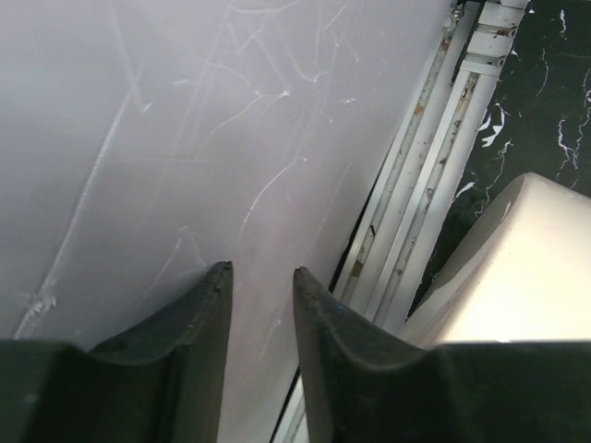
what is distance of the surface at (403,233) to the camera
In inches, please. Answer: 15.6
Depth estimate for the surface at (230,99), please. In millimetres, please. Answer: 124
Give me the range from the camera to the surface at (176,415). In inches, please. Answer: 2.5
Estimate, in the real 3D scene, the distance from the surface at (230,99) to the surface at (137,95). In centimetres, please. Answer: 3.9
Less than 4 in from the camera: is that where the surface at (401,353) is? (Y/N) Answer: Y
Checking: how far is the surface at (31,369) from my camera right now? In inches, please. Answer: 1.2
